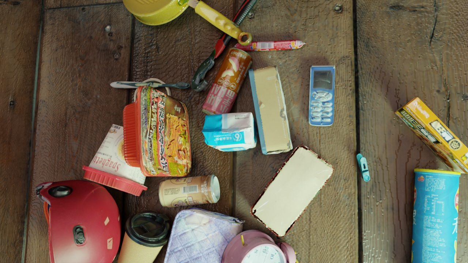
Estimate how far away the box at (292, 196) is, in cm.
64.3
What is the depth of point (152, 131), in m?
0.618
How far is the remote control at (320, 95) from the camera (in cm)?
67.7
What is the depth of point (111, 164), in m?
0.651
